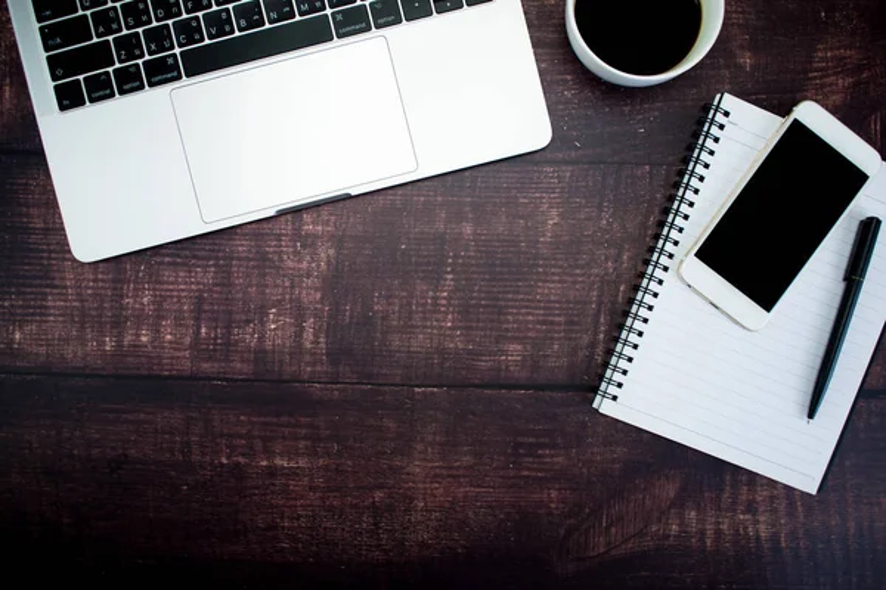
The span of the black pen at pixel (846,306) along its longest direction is 0.134 m.
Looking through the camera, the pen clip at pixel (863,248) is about 0.706 m away.
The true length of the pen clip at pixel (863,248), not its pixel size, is 0.040 m.
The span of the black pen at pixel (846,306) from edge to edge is 0.009 m.
